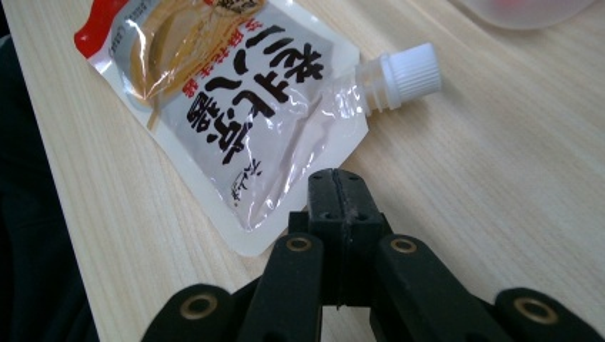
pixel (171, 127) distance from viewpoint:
13.9 cm
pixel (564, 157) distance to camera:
10.5 cm
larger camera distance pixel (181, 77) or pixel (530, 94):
Pixel (181, 77)
